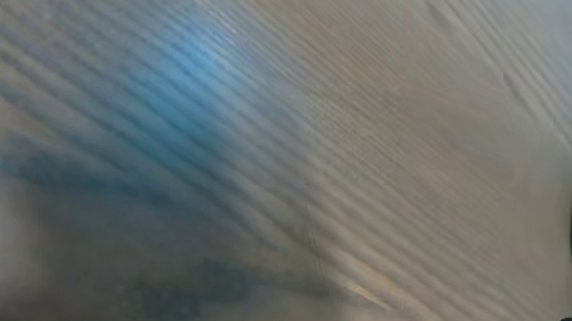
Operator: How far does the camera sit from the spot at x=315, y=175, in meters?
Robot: 0.220 meters
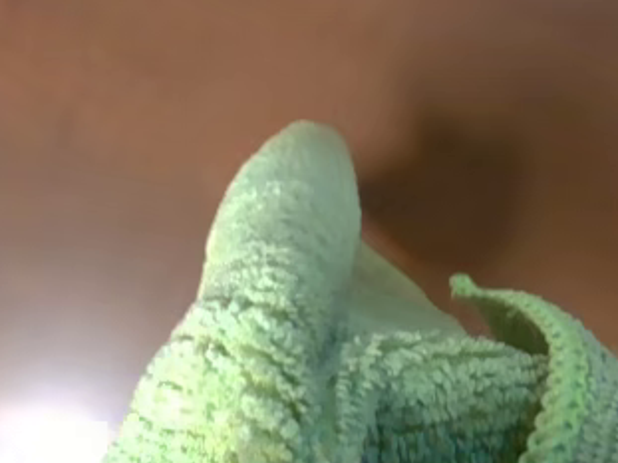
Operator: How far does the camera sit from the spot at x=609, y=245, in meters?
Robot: 0.403 meters
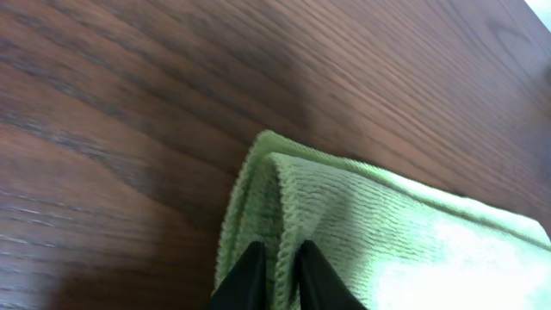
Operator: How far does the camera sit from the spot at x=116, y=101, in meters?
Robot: 0.093 meters
